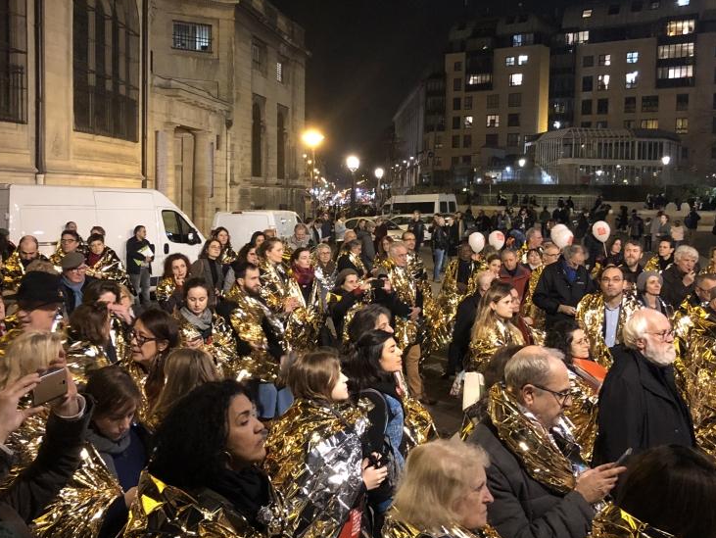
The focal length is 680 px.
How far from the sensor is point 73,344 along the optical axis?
14.9 ft

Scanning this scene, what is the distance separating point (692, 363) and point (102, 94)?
20534 mm

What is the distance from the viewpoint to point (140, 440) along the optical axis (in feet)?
11.7

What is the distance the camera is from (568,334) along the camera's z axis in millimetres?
5528

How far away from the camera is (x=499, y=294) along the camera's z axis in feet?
20.1

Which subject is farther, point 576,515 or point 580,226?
point 580,226

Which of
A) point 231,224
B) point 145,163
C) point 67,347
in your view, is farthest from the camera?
point 145,163

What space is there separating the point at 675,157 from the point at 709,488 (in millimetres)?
73501

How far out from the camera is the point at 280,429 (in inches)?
128

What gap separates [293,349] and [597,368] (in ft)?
10.5

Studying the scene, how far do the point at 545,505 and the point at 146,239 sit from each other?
12687mm

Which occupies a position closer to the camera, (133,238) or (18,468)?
(18,468)

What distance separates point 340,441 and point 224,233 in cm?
995

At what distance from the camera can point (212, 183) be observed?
30.7 metres

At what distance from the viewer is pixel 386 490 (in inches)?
141

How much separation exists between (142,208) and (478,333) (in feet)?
35.1

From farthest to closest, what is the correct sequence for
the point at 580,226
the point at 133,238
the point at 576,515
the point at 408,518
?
the point at 580,226 → the point at 133,238 → the point at 576,515 → the point at 408,518

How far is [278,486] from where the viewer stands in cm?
285

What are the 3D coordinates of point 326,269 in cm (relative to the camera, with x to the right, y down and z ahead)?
(-57, 1, 1249)

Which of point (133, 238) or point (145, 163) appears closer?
point (133, 238)

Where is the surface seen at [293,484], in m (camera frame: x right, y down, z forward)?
(-0.26, 0.88, 2.82)

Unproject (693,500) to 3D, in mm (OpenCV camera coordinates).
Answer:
(1024, 704, 2067)

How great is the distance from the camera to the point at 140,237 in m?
13.1
